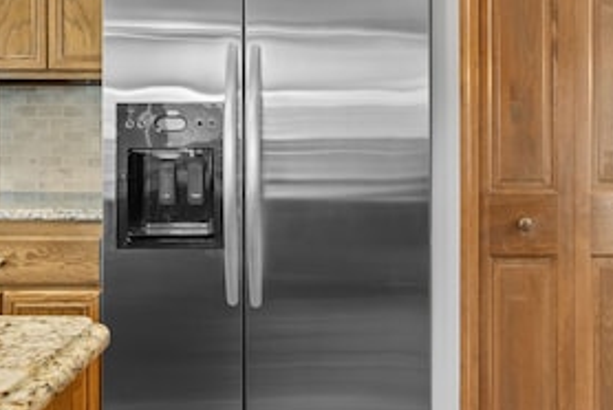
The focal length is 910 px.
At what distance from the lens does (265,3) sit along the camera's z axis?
8.75 feet

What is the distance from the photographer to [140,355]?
274cm

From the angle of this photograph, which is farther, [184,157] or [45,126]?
[45,126]

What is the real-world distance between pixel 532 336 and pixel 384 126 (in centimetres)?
79

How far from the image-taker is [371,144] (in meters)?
2.67

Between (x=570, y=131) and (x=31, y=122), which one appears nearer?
(x=570, y=131)

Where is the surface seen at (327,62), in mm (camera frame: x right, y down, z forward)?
(62, -419, 2665)

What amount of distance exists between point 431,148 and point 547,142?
0.36m

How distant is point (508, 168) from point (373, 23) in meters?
0.61

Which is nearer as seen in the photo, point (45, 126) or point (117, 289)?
point (117, 289)

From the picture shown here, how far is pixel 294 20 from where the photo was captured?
2665mm

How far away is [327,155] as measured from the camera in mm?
2676

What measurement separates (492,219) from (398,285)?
1.20 feet

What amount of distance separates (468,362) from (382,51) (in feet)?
3.18

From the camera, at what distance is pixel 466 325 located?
275cm

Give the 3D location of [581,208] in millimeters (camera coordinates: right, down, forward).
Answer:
(838, 10, 2754)

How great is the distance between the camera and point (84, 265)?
117 inches

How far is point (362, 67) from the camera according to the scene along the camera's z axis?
2.66m

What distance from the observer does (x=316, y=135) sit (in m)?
2.67

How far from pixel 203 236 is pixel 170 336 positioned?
31cm

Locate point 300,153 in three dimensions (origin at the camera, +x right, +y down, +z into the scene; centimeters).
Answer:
(-2, -15, 268)
